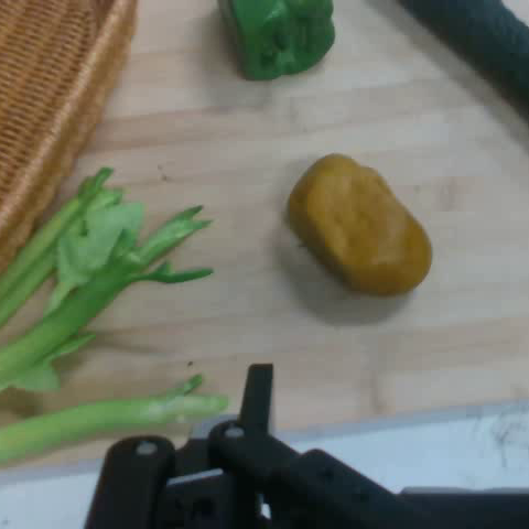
Tap the brown-yellow rounded potato on its right side, camera view. Does the brown-yellow rounded potato end up closer or farther, relative to the glossy green bell pepper at pixel (278,35)?
closer
If the image is rotated 180 degrees, which side of the glossy green bell pepper at pixel (278,35) does the brown-yellow rounded potato end up on: right or left?
left
